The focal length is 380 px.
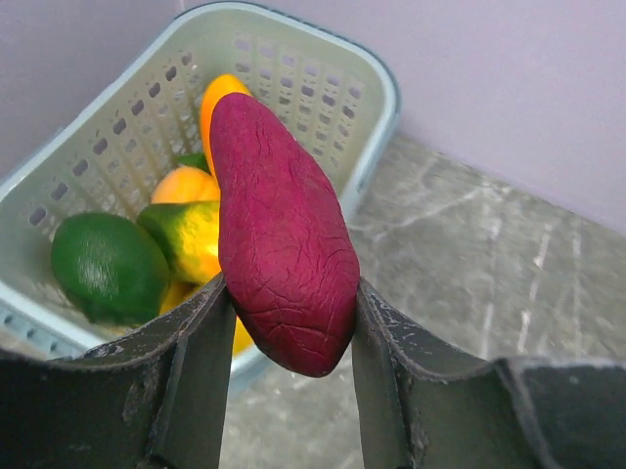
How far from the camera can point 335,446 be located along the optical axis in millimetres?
339

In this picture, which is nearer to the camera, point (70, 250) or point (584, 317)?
point (70, 250)

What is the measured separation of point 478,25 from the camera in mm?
348

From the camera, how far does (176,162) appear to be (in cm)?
37.9

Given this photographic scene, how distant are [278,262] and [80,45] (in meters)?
0.40

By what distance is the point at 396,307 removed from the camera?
0.40 m

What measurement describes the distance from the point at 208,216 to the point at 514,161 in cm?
36.7

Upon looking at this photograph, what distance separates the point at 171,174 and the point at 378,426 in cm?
32.1

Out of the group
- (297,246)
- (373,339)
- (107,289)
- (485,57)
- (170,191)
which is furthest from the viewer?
(485,57)

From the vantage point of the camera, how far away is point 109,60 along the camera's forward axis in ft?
1.40

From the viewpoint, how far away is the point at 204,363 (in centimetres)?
10.0

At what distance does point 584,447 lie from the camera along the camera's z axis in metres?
0.03

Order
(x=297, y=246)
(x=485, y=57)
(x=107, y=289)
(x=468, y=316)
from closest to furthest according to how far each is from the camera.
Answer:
(x=297, y=246)
(x=107, y=289)
(x=485, y=57)
(x=468, y=316)

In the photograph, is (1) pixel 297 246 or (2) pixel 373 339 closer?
(2) pixel 373 339

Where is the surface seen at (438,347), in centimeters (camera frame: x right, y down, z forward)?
(2.7, 2.4, 8.2)

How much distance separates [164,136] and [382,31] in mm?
246

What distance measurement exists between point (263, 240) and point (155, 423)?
0.07 metres

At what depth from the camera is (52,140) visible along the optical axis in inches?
9.98

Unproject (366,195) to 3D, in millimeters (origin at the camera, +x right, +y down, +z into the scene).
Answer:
(65, -49, 456)

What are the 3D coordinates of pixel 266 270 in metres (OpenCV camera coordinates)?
(-0.014, 0.010, 0.120)

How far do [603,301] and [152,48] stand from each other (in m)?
0.52

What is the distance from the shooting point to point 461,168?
48.6 centimetres

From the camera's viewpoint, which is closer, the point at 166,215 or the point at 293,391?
the point at 166,215
